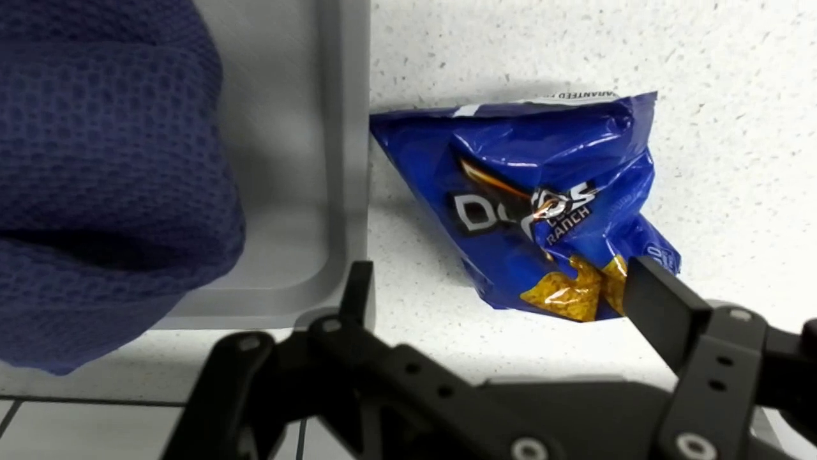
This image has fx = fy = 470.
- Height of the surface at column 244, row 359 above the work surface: 13.6 cm
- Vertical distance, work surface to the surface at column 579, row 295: 5.2 cm
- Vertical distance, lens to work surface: 19.7 cm
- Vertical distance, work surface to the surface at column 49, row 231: 6.1 cm
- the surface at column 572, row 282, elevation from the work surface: 5.2 cm
